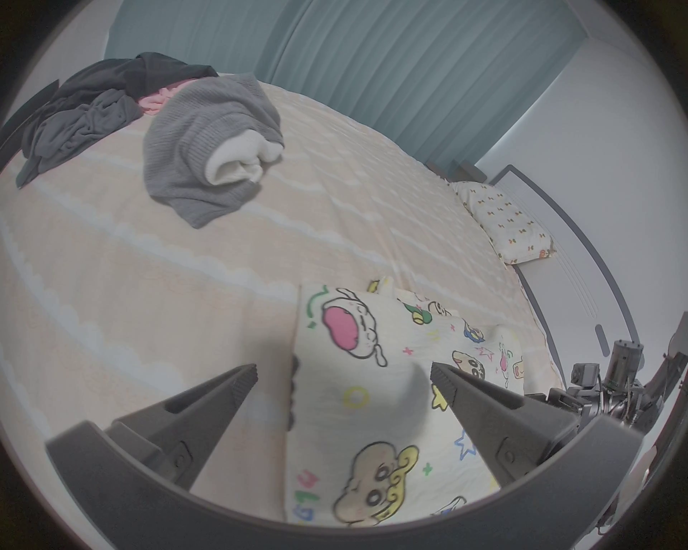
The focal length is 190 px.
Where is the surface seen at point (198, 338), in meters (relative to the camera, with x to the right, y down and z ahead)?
(-0.085, 0.037, 0.089)

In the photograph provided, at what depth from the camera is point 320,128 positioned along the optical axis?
0.417 metres

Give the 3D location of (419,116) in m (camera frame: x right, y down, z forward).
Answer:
(0.553, -1.140, 1.021)

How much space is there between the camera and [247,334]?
0.345 ft

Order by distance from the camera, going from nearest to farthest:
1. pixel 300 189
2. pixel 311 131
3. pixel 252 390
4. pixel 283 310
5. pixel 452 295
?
pixel 252 390, pixel 283 310, pixel 300 189, pixel 452 295, pixel 311 131

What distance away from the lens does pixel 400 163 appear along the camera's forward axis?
646 millimetres

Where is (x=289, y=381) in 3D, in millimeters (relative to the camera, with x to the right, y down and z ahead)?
(-32, 65, 101)

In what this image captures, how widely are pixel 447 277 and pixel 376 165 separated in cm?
35.1

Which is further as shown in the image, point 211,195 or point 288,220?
point 288,220

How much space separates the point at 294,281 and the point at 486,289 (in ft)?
1.395

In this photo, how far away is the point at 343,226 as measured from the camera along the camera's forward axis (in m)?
0.211

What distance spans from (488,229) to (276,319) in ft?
3.442

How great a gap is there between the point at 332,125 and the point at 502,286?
2.520ft

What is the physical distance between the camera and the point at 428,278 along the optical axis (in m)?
0.242

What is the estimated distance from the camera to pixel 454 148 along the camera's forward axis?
47.94 inches

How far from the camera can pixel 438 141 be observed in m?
1.185

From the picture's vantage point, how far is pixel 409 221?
31.8 cm

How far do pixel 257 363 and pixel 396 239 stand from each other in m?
0.225

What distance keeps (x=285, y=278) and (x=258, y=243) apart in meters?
0.040

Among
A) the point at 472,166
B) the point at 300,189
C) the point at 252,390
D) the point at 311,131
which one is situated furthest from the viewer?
the point at 472,166

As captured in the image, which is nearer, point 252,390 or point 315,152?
point 252,390

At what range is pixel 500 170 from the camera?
3.392 ft

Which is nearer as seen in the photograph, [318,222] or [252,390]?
[252,390]
